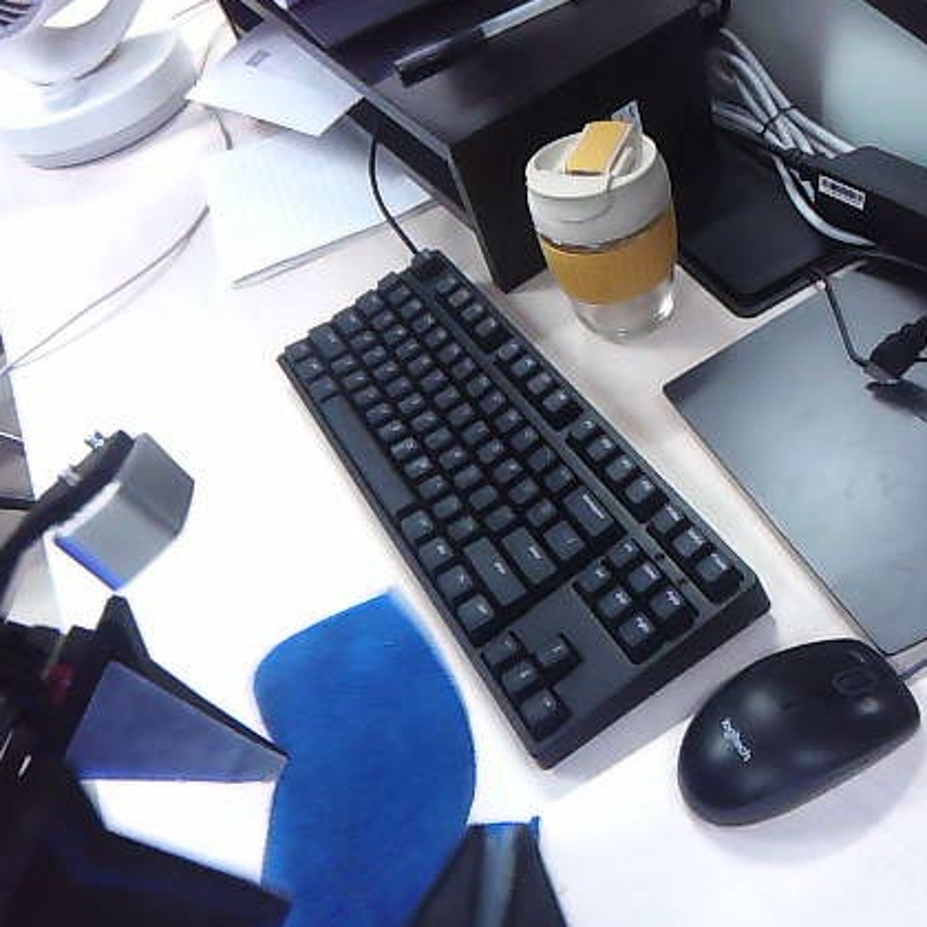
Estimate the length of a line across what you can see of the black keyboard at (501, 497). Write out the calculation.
True span ≈ 13.0 cm
Edge pixels: (412, 562), (605, 422)
Apparent span = sqrt((605 - 412)^2 + (562 - 422)^2) = 238 px
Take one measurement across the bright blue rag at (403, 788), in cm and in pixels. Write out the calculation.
True span ≈ 9.6 cm
Edge pixels: (277, 787), (473, 790)
Apparent span = sqrt((473 - 277)^2 + (790 - 787)^2) = 196 px
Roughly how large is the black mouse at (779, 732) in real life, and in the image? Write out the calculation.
True span ≈ 10.8 cm
Edge pixels: (682, 788), (891, 669)
Apparent span = sqrt((891 - 682)^2 + (788 - 669)^2) = 241 px
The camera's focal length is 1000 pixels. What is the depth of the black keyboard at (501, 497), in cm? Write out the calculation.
Depth = focal length * true span / apparent span = 1000 * 13.0 / 238 = 54.6 cm
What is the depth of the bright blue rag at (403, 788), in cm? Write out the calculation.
Depth = focal length * true span / apparent span = 1000 * 9.6 / 196 = 49.0 cm
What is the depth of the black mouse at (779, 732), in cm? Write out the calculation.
Depth = focal length * true span / apparent span = 1000 * 10.8 / 241 = 44.8 cm
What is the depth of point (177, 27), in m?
1.06
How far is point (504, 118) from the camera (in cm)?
63.8
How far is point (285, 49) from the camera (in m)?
0.89
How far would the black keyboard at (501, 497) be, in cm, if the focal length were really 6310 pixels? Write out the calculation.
Depth = focal length * true span / apparent span = 6310 * 13.0 / 238 = 344.7 cm
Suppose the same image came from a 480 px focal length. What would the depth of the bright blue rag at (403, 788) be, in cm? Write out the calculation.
Depth = focal length * true span / apparent span = 480 * 9.6 / 196 = 23.5 cm
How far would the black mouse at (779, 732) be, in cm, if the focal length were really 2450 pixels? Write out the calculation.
Depth = focal length * true span / apparent span = 2450 * 10.8 / 241 = 109.8 cm
